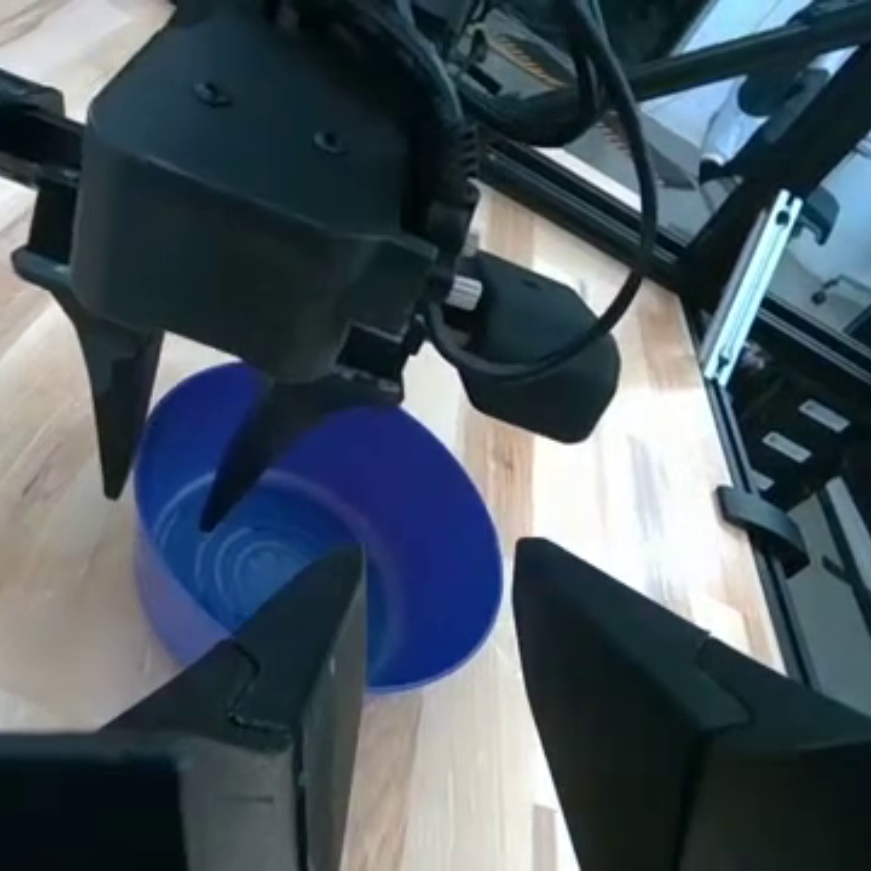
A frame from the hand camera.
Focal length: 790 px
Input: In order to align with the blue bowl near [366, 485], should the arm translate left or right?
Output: left
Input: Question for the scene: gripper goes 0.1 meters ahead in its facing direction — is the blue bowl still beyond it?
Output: yes
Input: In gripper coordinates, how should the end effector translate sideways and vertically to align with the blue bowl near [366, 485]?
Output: left by 0.014 meters, down by 0.060 meters
